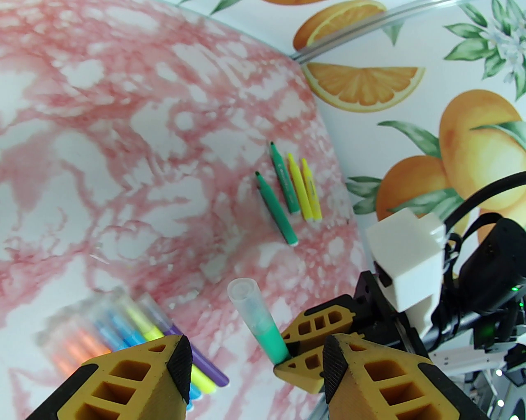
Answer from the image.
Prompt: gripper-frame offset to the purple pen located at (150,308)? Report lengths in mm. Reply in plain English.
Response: Using the gripper's own axes, the move from the fingertips to the purple pen located at (150,308) is 79 millimeters to the left, 85 millimeters down and 92 millimeters forward.

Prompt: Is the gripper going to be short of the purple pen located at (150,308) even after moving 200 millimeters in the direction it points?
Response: no

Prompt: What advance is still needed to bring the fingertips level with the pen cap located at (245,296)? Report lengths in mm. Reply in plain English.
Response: Roughly 35 millimeters ahead of the tips.

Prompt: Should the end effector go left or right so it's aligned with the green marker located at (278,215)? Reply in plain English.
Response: Should be right.

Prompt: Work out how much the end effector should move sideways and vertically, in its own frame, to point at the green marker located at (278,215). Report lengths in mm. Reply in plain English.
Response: It's 49 millimeters to the right and 101 millimeters down in the gripper's frame.

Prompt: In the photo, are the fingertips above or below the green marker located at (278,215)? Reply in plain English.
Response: The fingertips appear below the green marker located at (278,215) in the photo.

